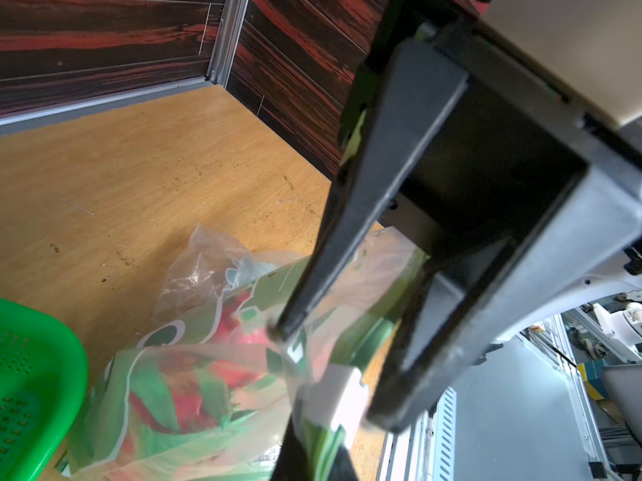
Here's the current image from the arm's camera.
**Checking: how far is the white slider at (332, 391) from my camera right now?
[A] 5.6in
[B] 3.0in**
[B]

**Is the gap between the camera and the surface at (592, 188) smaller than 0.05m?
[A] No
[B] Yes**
[A]

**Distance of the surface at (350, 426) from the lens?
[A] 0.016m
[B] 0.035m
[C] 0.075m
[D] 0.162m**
[C]

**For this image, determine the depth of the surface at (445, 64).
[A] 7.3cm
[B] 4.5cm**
[A]

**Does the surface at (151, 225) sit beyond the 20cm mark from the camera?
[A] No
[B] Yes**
[B]

